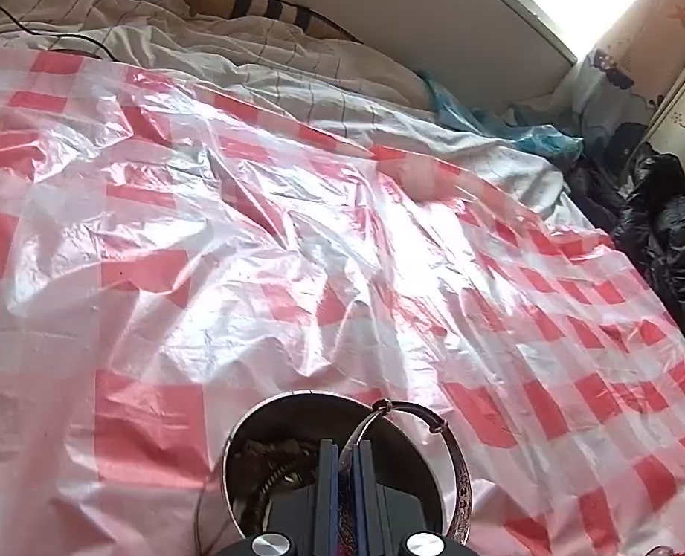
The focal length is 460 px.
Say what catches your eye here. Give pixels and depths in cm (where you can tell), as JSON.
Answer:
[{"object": "silver bangle", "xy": [456, 458]}, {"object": "tin", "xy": [221, 508], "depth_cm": 14.5}]

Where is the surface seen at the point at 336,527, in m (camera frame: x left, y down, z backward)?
(0.001, 0.049, -0.080)

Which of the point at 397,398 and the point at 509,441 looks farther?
the point at 509,441

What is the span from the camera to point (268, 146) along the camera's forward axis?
0.50 m

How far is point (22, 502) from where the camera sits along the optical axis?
0.13 m

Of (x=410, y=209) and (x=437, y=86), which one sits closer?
(x=410, y=209)

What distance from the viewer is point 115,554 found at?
0.439 ft

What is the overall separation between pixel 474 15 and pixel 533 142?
1.270 feet

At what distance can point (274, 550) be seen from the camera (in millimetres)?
69

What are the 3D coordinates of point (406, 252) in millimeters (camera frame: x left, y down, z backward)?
(-64, -26, -460)

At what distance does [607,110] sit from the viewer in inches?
46.12

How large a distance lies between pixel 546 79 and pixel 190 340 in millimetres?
1427

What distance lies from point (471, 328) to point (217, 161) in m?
0.28

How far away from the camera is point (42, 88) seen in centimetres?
36.0

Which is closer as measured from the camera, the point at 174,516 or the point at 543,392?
the point at 174,516

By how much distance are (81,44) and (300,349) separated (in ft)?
1.63

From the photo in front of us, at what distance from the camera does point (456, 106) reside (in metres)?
1.04

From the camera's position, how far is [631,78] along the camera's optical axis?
1.12m
